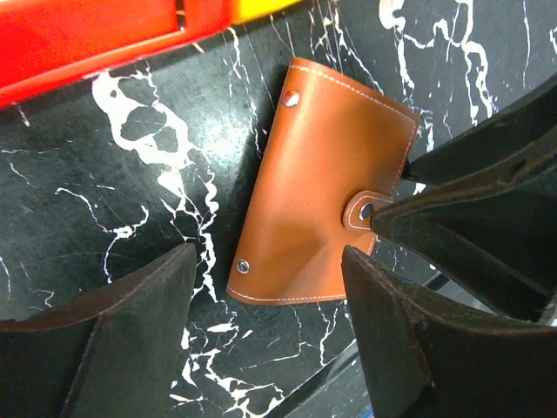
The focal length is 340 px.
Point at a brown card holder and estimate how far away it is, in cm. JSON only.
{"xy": [341, 138], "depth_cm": 14.8}
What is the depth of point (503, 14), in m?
0.20
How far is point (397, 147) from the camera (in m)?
0.17
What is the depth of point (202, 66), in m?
0.13
